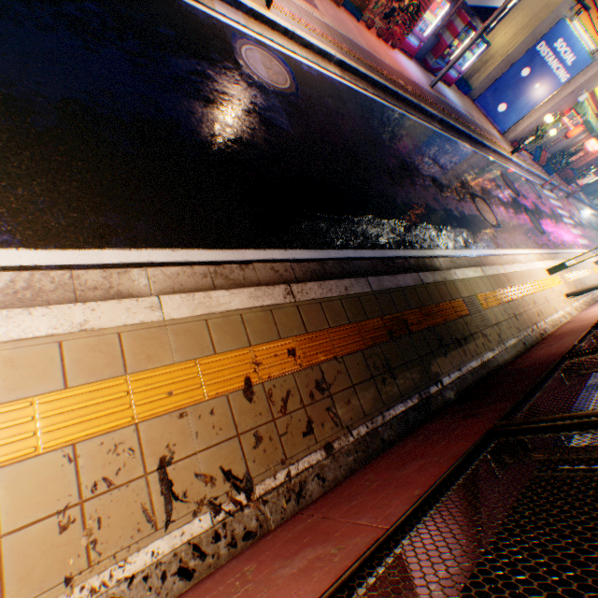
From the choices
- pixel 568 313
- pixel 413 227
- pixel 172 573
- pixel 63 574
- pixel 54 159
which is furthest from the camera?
pixel 568 313

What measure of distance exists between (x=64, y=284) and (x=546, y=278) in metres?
12.0

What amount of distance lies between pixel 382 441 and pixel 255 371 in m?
1.56

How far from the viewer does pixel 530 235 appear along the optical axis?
38.8ft

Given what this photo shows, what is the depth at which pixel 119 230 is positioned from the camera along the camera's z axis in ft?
9.15

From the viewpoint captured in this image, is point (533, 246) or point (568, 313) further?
point (533, 246)

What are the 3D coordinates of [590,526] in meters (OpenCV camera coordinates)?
(3.28, 2.55, 3.36)

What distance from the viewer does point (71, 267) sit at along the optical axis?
244 centimetres

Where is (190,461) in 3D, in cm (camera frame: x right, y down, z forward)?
(-77, 115, 212)

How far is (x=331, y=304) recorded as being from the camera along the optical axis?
3613 millimetres

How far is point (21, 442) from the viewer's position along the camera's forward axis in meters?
1.71

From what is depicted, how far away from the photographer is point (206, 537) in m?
1.98

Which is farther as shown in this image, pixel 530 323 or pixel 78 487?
pixel 530 323

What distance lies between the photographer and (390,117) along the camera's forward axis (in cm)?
862

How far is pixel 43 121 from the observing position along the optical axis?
284 cm

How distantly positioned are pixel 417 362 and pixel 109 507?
3.56 metres

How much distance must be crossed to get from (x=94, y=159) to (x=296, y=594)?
3.76m

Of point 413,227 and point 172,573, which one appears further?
point 413,227

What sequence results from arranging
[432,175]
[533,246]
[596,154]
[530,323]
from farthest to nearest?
[596,154]
[533,246]
[432,175]
[530,323]

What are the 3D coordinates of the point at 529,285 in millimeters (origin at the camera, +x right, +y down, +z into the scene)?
(6355, -374, 8250)

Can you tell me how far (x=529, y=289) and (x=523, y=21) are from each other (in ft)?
52.1

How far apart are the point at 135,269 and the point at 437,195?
779 cm

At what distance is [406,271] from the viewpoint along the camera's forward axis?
5328 millimetres
